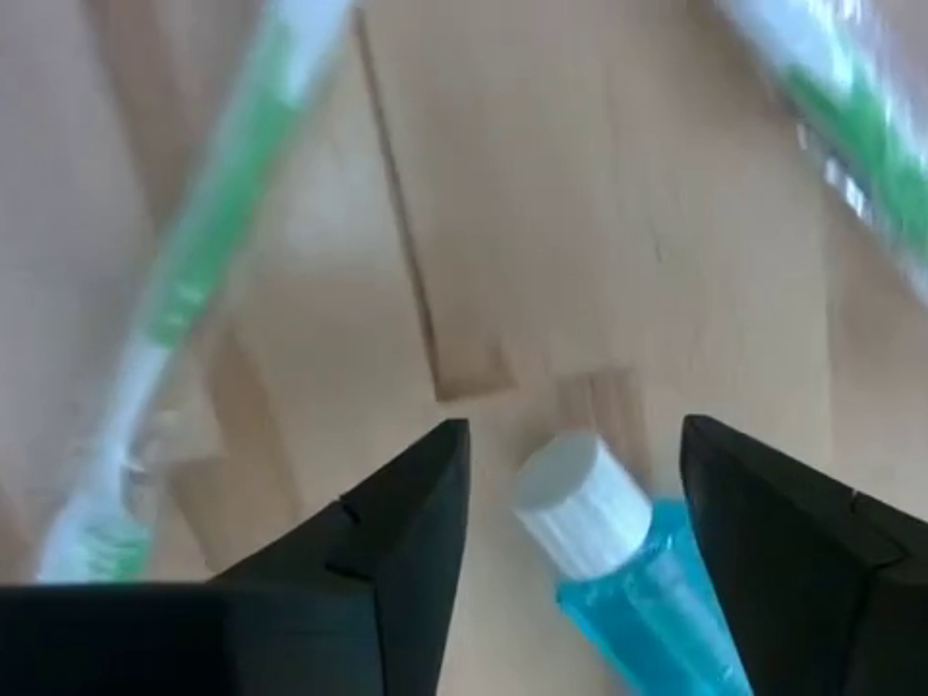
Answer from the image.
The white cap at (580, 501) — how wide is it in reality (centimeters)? About 2.3 cm across.
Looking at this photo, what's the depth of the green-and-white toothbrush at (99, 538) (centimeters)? Maybe 12.1 cm.
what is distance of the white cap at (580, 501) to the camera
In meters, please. Looks like 0.127 m.
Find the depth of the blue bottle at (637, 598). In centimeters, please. I'd estimate 13.6 cm.
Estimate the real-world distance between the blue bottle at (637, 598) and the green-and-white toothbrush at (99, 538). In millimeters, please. It comes to 110 mm.
